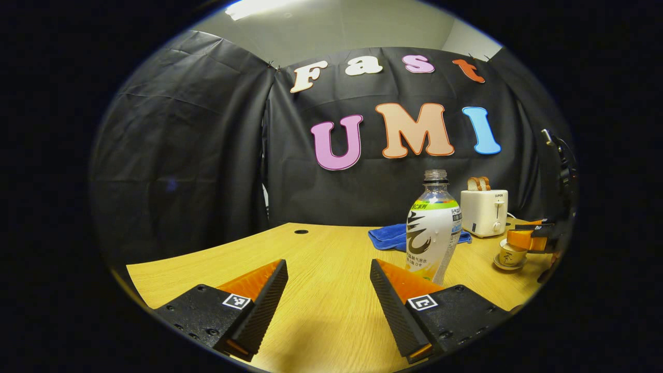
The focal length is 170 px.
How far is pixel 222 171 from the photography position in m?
0.866

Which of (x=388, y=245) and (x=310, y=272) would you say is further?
(x=388, y=245)

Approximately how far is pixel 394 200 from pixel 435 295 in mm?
836

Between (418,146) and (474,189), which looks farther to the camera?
(418,146)

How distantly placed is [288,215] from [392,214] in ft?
2.122

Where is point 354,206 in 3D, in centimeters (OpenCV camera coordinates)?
(12.5, 11.5, 92.4)

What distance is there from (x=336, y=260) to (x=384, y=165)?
2.141 feet

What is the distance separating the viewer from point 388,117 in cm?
85.3

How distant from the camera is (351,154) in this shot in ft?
3.064

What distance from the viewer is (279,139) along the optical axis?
1097mm

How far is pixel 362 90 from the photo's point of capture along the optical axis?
3.006 feet

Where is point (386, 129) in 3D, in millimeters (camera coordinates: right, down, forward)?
(315, -390, 860)

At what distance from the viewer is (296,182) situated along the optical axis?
3.422 feet

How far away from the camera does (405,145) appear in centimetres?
82.7

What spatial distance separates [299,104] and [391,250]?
47.47 inches

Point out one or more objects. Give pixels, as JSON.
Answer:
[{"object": "clear water bottle", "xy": [432, 228]}, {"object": "teacup", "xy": [512, 255]}]

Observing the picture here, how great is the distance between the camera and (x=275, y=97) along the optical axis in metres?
1.158

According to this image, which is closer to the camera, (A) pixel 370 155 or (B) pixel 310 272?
(B) pixel 310 272
